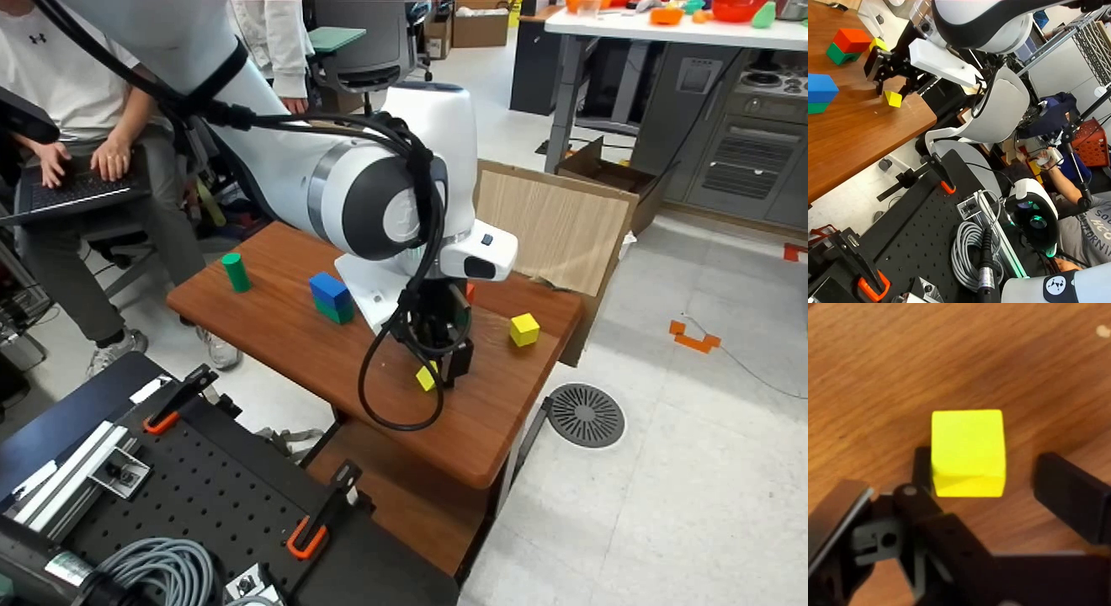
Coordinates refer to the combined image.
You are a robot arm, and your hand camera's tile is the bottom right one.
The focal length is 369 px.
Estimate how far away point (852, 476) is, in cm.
17.3
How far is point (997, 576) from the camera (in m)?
0.076
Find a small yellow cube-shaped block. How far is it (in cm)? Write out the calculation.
Pixel: (968, 449)
Endpoints: (968, 410), (968, 497)
Apparent size = 497 − 410 = 87 px
True size ≈ 3.6 cm
Depth = focal length × true size / apparent size = 369 × 3.6 / 87 = 15.3 cm
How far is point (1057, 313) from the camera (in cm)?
14.1
